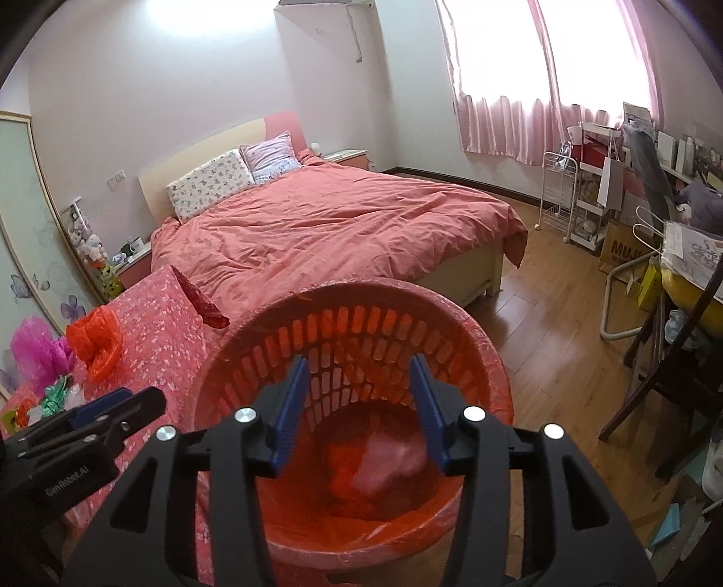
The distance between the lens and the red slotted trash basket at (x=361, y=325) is 32.9 cm.
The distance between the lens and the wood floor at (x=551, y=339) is 97.3 cm.
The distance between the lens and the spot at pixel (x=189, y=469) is 6.0 cm.
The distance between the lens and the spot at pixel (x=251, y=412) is 7.6 cm.
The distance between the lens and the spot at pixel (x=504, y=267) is 138.6 cm.
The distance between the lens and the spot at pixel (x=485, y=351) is 19.7 cm.
